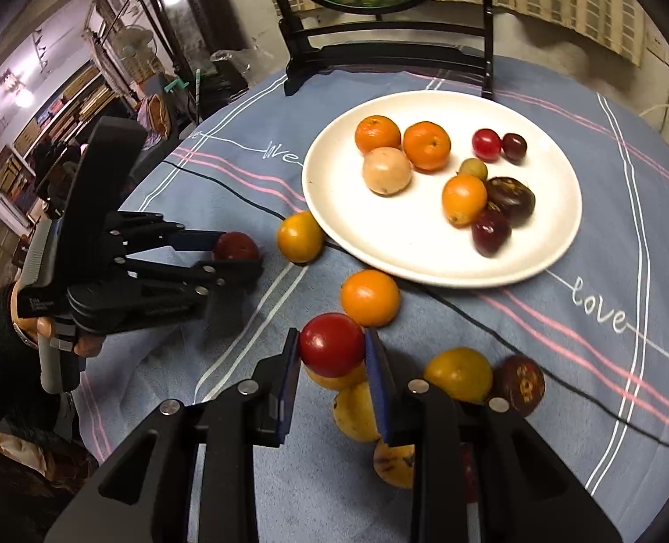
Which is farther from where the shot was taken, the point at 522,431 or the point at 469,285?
the point at 469,285

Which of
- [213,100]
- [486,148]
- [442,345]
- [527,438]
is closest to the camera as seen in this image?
[527,438]

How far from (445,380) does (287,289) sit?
0.452 feet

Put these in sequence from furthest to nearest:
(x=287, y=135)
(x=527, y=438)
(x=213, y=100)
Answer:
(x=213, y=100) → (x=287, y=135) → (x=527, y=438)

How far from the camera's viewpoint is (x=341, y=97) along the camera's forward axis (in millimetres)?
340

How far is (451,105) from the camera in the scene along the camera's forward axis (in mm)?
249

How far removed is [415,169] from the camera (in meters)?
0.233

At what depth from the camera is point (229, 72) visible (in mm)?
1082

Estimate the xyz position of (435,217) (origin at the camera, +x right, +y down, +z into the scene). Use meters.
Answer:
(0.081, -0.044, 0.204)

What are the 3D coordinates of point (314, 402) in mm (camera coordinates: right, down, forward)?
(-14, 89, 167)

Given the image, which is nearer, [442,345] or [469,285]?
[469,285]

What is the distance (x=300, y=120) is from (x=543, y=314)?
0.367m

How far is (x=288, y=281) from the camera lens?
8.58 inches

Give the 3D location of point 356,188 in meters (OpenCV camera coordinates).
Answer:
(0.020, -0.076, 0.238)

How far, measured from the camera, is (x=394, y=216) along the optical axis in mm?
214

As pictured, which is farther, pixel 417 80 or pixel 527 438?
pixel 417 80

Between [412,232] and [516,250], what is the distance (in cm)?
8.4

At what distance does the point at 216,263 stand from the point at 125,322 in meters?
0.082

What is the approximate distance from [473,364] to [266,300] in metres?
0.159

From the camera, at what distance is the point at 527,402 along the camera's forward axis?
11.5cm

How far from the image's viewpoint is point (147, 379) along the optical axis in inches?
7.83

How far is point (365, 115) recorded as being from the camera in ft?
0.877

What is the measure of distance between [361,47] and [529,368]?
1.628ft
